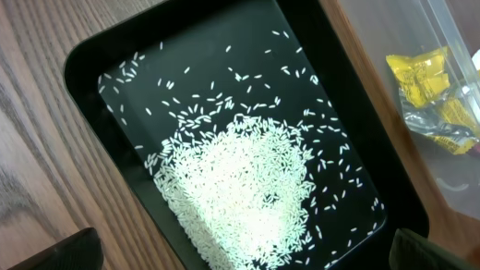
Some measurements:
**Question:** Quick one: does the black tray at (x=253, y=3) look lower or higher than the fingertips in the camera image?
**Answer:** Higher.

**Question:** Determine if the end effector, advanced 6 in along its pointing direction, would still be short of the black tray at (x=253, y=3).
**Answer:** Yes.

